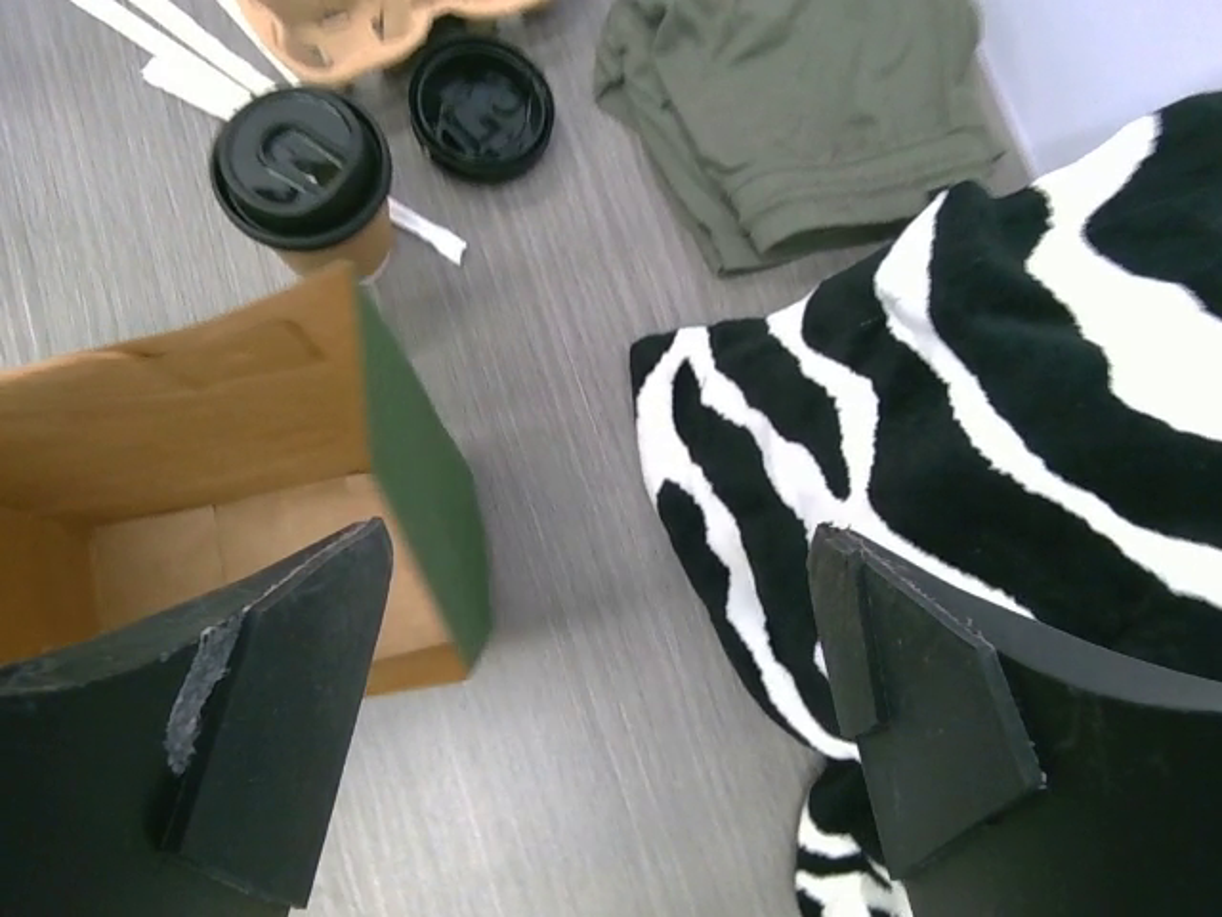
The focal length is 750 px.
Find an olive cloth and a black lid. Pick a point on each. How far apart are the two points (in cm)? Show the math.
Olive cloth: at (795, 123), depth ~ 49.5 cm
Black lid: at (302, 153), depth ~ 36.8 cm
Difference in the image plane ~ 28.4 cm
Depth difference = 49.5 - 36.8 = 12.7 cm
Distance = sqrt(difference in the image plane**2 + depth difference**2) = sqrt(28.4**2 + 12.7**2) = 31.1 cm
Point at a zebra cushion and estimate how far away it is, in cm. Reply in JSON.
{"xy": [986, 400], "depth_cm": 32.0}
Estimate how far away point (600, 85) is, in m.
0.501
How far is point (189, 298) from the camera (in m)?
0.449
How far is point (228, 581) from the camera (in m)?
0.419
